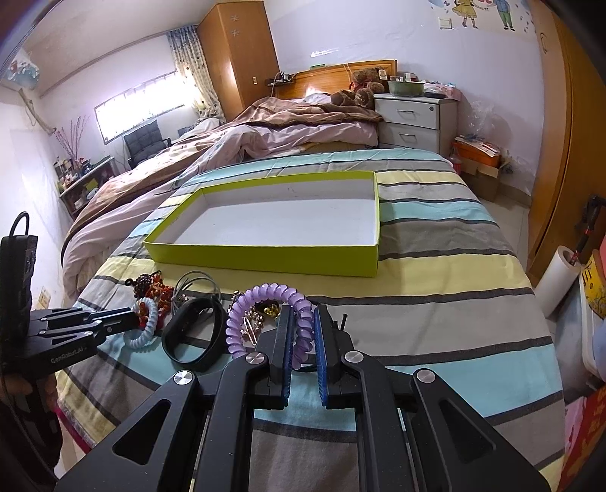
(1) Can you tell if the spot at pixel (188, 250) is more than 29 centimetres away from the camera? Yes or no?
Solution: no
(2) Checking: how far is the spot at pixel (288, 103) from my camera right now?
Solution: 172.2 centimetres
(3) Given 40 centimetres, is the spot at pixel (261, 233) nearer the camera than that? Yes or no?
Solution: yes
(4) depth of the spot at pixel (137, 244)
Solution: 31.3 centimetres
(5) camera distance: the spot at pixel (178, 135) less than the spot at pixel (295, 142)? Yes or no?
Solution: no
(6) Looking at this photo, what's the depth of the spot at pixel (300, 151)?
Solution: 98.5 centimetres
